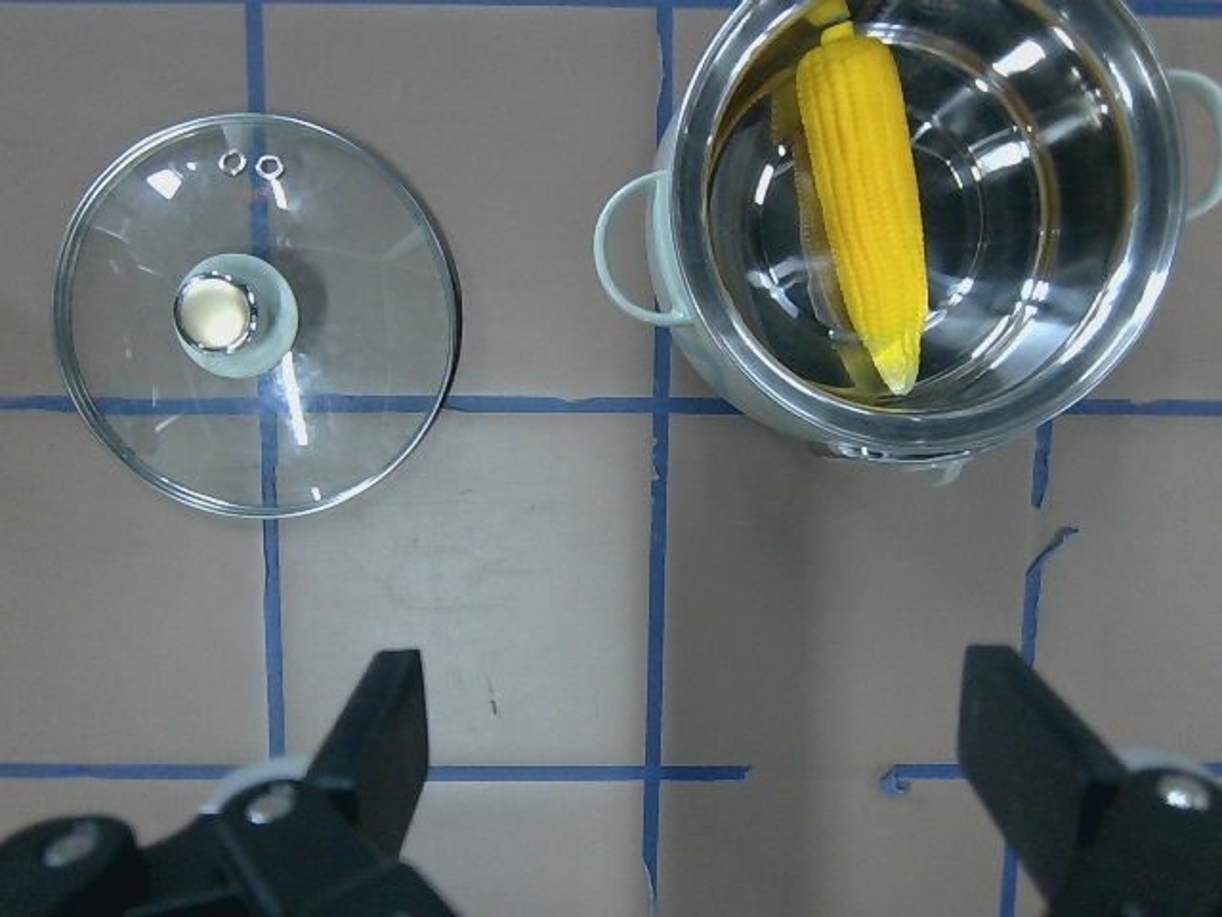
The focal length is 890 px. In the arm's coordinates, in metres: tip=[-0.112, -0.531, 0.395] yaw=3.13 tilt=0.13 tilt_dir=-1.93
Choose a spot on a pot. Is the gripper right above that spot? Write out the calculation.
Pot: at (1041, 104)
Spot straight below the gripper: (632, 462)
Offset right in the image ≈ 0.211 m
Offset up in the image ≈ 0.190 m
Image right, in the arm's axes = (cos(yaw), sin(yaw)) = (cos(3.13), sin(3.13)) = (-1.000, 0.012)
Image up, in the arm's axes = (-sin(yaw), cos(yaw)) = (-0.012, -1.000)
Move = offset right · image right + offset up · image up = 0.211 · (-1.000, 0.012) + 0.190 · (-0.012, -1.000) = (-0.213, -0.187) m
New position = tip + move = (-0.112, -0.531) + (-0.213, -0.187) = (-0.325, -0.718) m
Length of the move = √((-0.213)² + (-0.187)²) = 0.283 m
Lined up (within 0.02 m)? 0.283 ≥ 0.02, so no
